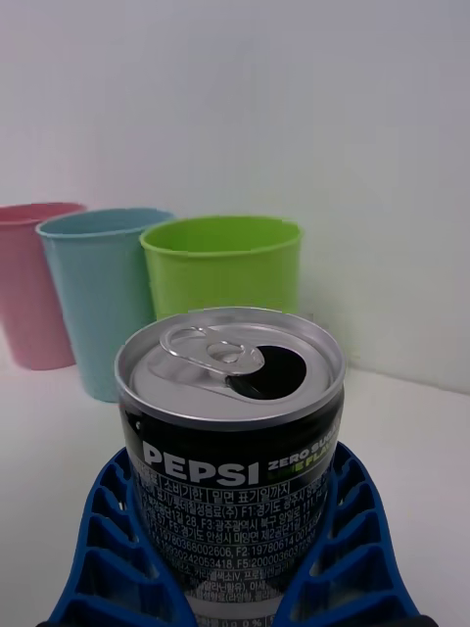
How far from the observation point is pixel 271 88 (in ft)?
1.55

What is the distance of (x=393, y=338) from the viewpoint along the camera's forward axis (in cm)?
50.5

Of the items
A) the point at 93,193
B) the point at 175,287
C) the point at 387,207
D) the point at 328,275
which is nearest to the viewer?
the point at 175,287

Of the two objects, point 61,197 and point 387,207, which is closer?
point 387,207

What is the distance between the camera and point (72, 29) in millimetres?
597

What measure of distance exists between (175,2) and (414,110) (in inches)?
13.73

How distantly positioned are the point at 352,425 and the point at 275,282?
0.21 metres

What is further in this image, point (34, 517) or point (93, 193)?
point (93, 193)

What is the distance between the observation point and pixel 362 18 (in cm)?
39.7

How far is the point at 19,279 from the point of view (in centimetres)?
50.9

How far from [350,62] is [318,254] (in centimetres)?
21.9

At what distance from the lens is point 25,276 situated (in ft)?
1.67

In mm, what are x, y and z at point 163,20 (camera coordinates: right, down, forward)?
(-93, -408, 523)

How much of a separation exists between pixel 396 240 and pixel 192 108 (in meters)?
0.34

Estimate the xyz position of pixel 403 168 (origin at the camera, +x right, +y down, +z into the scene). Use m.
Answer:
(0.194, -0.166, 0.428)

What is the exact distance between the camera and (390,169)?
1.429 feet

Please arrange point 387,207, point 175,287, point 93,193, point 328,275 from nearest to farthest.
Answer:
point 175,287 → point 387,207 → point 328,275 → point 93,193

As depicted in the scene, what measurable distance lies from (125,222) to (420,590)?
1.688ft

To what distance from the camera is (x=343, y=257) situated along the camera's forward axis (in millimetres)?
497

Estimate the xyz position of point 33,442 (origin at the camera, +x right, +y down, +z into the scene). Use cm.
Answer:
(-22.6, 14.5, 43.8)

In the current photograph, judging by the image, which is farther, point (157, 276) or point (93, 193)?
point (93, 193)

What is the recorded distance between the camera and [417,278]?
460 millimetres

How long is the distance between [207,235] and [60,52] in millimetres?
454
